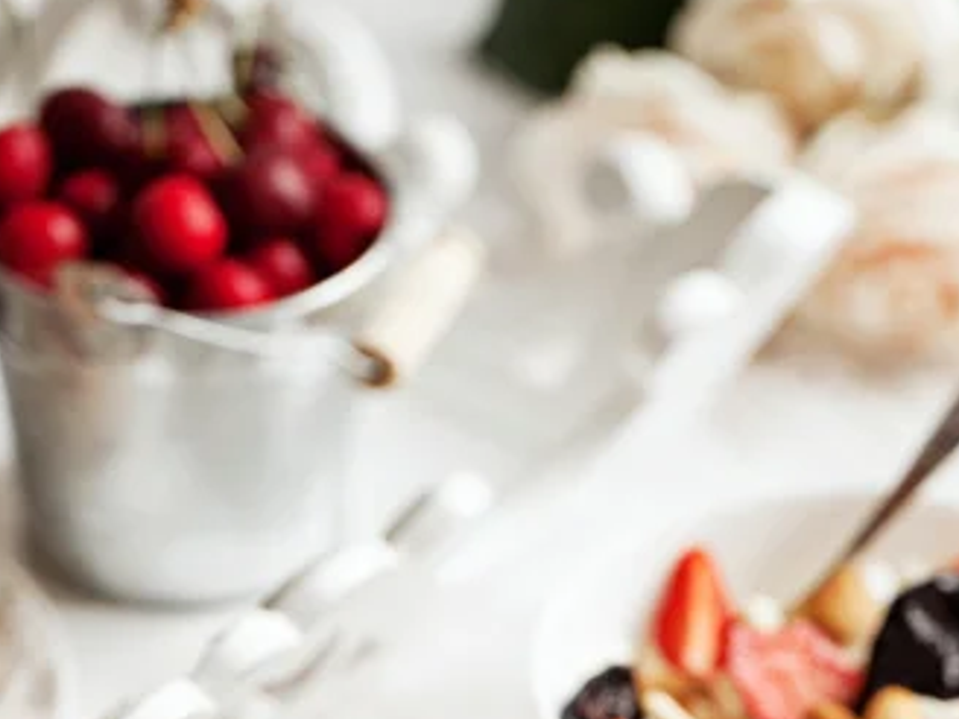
How far is the metal spoon at (954, 428) away from the strawberry slice at (787, 673) (inches)? Answer in a sentence.
From the metal spoon at (954, 428) to the strawberry slice at (787, 673) it is 2.5 inches.
